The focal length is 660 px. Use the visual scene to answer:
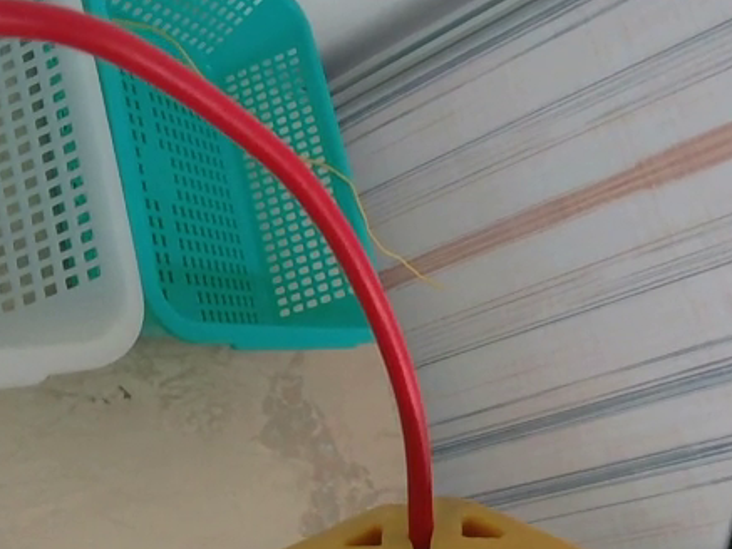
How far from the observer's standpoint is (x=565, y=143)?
74.1cm

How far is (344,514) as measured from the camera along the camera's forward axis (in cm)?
59.9

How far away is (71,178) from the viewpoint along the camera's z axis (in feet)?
1.193

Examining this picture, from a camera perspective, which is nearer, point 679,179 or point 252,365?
point 252,365

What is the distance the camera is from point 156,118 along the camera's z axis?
1.880ft

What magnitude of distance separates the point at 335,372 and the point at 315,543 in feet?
1.957

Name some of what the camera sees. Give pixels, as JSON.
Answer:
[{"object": "red cable", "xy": [417, 449]}]

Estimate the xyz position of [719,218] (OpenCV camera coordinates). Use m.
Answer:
(0.370, -0.059, 0.657)

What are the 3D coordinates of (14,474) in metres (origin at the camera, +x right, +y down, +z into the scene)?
(-0.194, 0.111, 0.370)

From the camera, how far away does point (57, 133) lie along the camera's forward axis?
0.370 m

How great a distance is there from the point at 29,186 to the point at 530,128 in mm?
558

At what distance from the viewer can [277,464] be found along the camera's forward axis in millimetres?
549

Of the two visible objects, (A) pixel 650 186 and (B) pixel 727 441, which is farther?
(A) pixel 650 186

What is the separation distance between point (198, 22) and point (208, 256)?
0.731ft

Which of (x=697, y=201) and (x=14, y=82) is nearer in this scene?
(x=14, y=82)

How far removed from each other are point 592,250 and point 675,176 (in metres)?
0.117

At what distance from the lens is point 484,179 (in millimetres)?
787

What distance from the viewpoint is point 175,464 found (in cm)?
46.2
